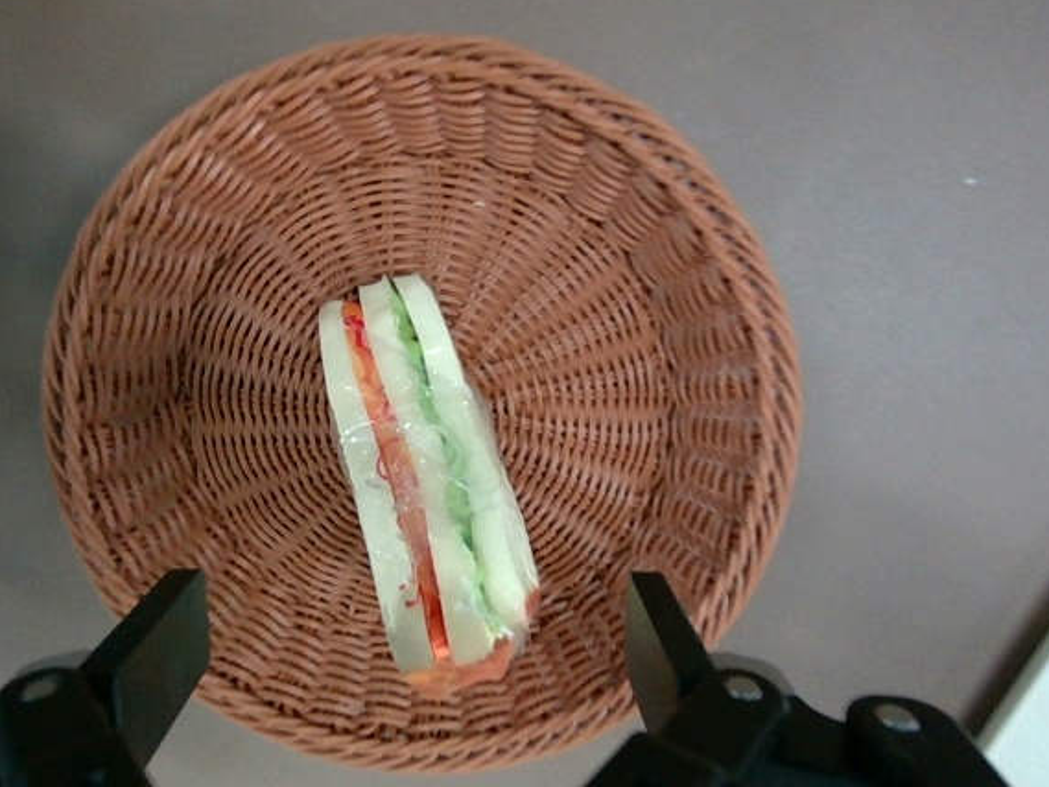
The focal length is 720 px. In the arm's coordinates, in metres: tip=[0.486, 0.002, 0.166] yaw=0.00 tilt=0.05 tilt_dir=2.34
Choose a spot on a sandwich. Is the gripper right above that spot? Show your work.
Sandwich: at (456, 579)
Spot straight below the gripper: (445, 486)
Error right in the image ~ 0.005 m
Error up in the image ~ -0.023 m
Image right, in the arm's axes = (cos(yaw), sin(yaw)) = (cos(0.00), sin(0.00)) = (1.000, 0.000)
Image up, in the arm's axes = (-sin(yaw), cos(yaw)) = (0.000, 1.000)
Move = error right * image right + error up * image up = 0.005 * (1.000, 0.000) + (-0.023) * (0.000, 1.000) = (0.005, -0.023) m
Target = tip + move = (0.486, 0.002) + (0.005, -0.023) = (0.491, -0.021) m
Distance to move = sqrt(0.005**2 + (-0.023)**2) = 0.024 m
Lined up (within 0.02 m)? 0.024 >= 0.02, so no
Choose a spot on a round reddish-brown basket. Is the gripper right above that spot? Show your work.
Round reddish-brown basket: at (603, 281)
Spot straight below the gripper: (445, 486)
Error right in the image ~ 0.063 m
Error up in the image ~ 0.064 m
Image right, in the arm's axes = (cos(yaw), sin(yaw)) = (cos(0.00), sin(0.00)) = (1.000, 0.000)
Image up, in the arm's axes = (-sin(yaw), cos(yaw)) = (0.000, 1.000)
Move = error right * image right + error up * image up = 0.063 * (1.000, 0.000) + 0.064 * (0.000, 1.000) = (0.063, 0.064) m
Target = tip + move = (0.486, 0.002) + (0.063, 0.064) = (0.549, 0.066) m
Distance to move = sqrt(0.063**2 + 0.064**2) = 0.090 m
Lined up (within 0.02 m)? 0.090 >= 0.02, so no
